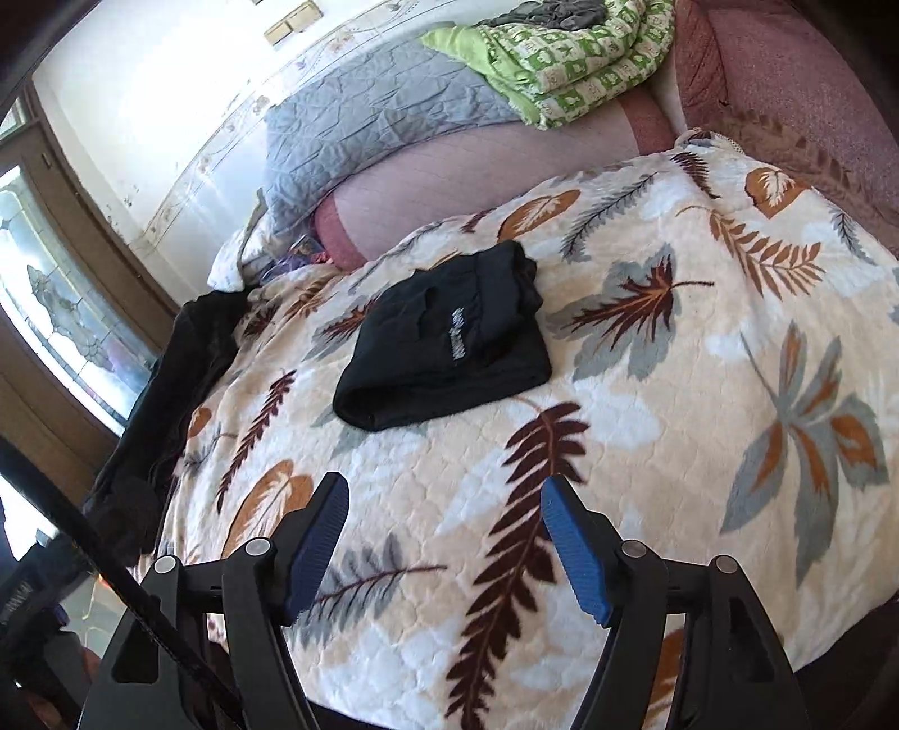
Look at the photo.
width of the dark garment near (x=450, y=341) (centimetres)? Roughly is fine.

Around 16 centimetres, I'd say.

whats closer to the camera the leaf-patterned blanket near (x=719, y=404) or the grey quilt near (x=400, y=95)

The leaf-patterned blanket is closer to the camera.

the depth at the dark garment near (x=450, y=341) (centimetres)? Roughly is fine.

Looks like 27 centimetres.

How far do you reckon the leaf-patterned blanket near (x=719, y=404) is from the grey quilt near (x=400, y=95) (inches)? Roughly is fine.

Straight line: 26 inches.

